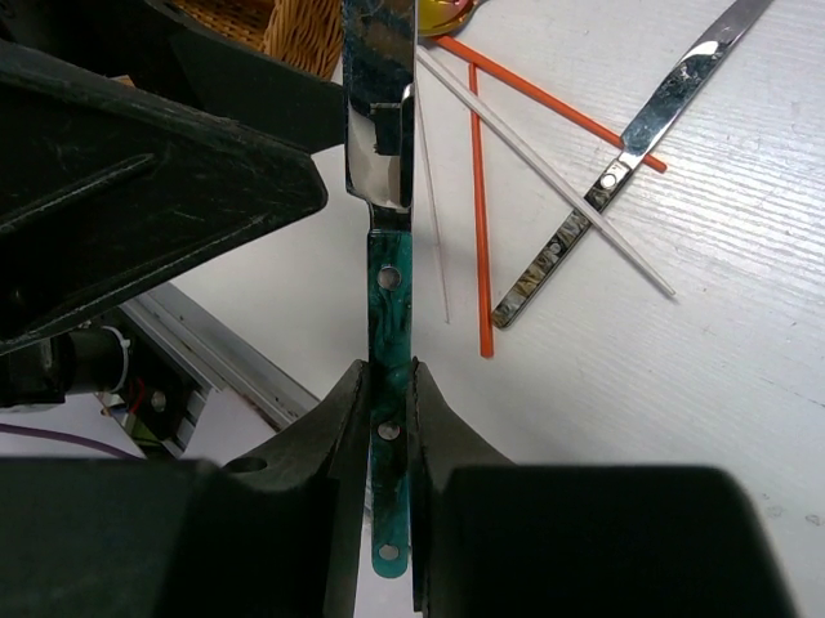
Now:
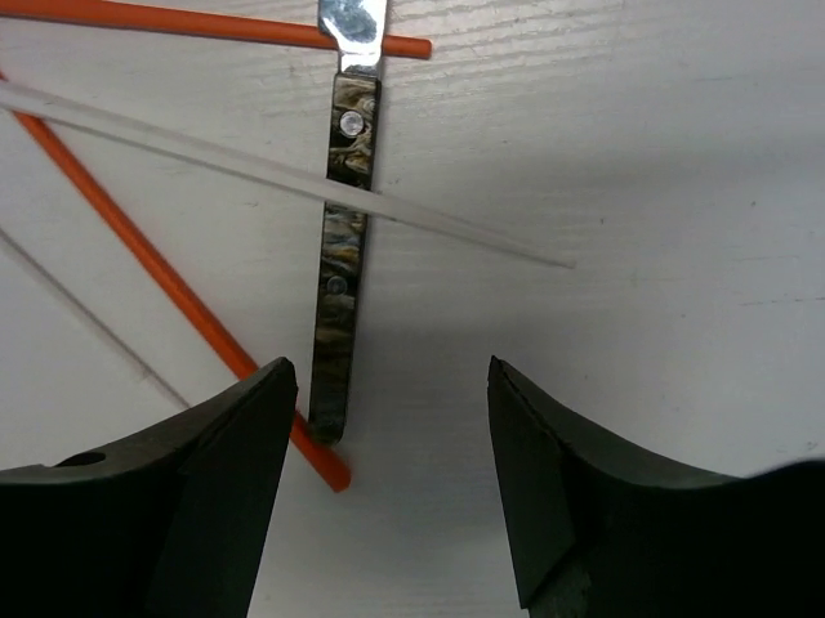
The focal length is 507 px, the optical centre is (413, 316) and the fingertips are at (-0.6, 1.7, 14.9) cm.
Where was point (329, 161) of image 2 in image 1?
[588, 192]
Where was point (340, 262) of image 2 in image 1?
[563, 238]
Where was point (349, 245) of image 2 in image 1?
[573, 233]
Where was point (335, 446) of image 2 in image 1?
[498, 332]
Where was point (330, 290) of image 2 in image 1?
[550, 249]
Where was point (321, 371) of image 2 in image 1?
[519, 285]
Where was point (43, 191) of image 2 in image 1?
[457, 146]
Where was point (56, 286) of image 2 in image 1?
[430, 187]
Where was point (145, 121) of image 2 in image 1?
[522, 138]
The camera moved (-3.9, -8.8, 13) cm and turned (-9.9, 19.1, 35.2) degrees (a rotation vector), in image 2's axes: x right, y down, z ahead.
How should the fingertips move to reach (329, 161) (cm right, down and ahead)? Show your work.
Same point in image 1: (588, 192)
Lens distortion: small
Without the rotation = (588, 192) rotated by (9.9, -19.1, -35.2) degrees = (295, 72)
Parallax in y = 72 − 161 = -89 px
Pixels from centre = 72 − 316 = -244 px
Depth = (focal length × move down − pixels from centre × move ahead) ÷ parallax = (507 × (-8.8) − (-244) × 13) ÷ (-89) = (-4461.6 − (-3172)) ÷ (-89) = -1289.6 ÷ (-89) = 14.5 cm
Right of the camera = (x − centre x) × depth ÷ focal length = (329 − 413) × 14.5 ÷ 507 = -2.4 cm
Down from the camera = (y − centre y) × depth ÷ focal length = (161 − 316) × 14.5 ÷ 507 = -4.4 cm
Offset = (right, down, depth) − fingertips = (-2.4, -4.4, 14.5) − (-0.6, 1.7, 14.9) = (-1.8, -6.1, -0.4) cm
Between the fingers? no
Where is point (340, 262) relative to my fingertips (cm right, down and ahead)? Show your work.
Same point in image 1: (563, 238)
Lens distortion: small
Without the rotation = (563, 238) rotated by (9.9, -19.1, -35.2) degrees = (302, 128)
Parallax in y = 128 − 262 = -134 px
Pixels from centre = 128 − 316 = -188 px
Depth = (focal length × move down − pixels from centre × move ahead) ÷ parallax = (507 × (-8.8) − (-188) × 13) ÷ (-134) = (-4461.6 − (-2444)) ÷ (-134) = -2017.6 ÷ (-134) = 15.1 cm
Right of the camera = (x − centre x) × depth ÷ focal length = (340 − 413) × 15.1 ÷ 507 = -2.2 cm
Down from the camera = (y − centre y) × depth ÷ focal length = (262 − 316) × 15.1 ÷ 507 = -1.6 cm
Offset = (right, down, depth) − fingertips = (-2.2, -1.6, 15.1) − (-0.6, 1.7, 14.9) = (-1.6, -3.3, 0.2) cm
Between the fingers? no
